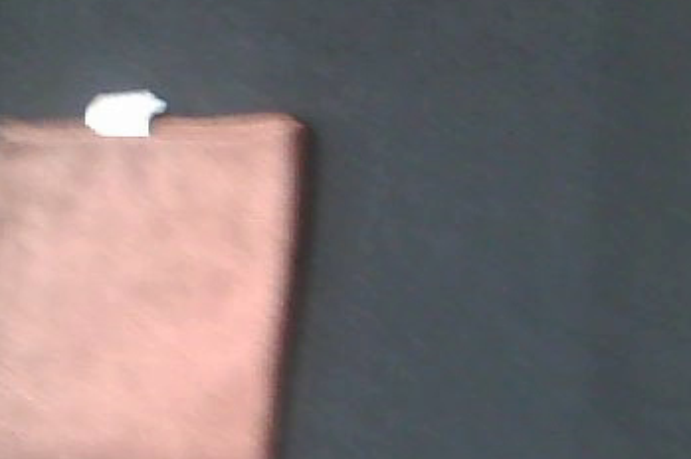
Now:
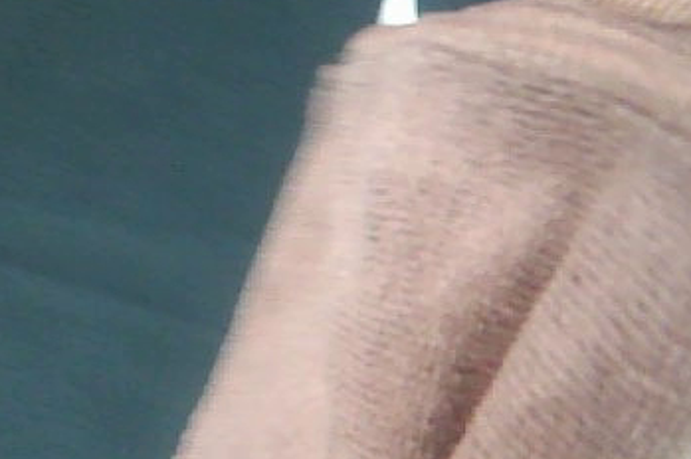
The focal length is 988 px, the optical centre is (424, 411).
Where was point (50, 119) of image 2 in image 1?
out of view
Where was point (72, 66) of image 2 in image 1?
out of view
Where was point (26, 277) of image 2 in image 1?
out of view
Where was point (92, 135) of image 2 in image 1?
out of view
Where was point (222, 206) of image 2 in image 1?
out of view
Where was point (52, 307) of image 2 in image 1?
out of view
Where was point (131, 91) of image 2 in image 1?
out of view
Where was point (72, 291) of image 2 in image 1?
out of view
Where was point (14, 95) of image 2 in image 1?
out of view
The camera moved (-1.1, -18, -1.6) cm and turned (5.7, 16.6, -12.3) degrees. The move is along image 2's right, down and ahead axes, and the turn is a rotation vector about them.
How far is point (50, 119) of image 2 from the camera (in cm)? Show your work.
Match in image 1: out of view, so can't triangulate
Depth by eye ≈ 54.0 cm
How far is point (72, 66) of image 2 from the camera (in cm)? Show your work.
Match in image 1: out of view, so can't triangulate
Depth by eye ≈ 55.2 cm
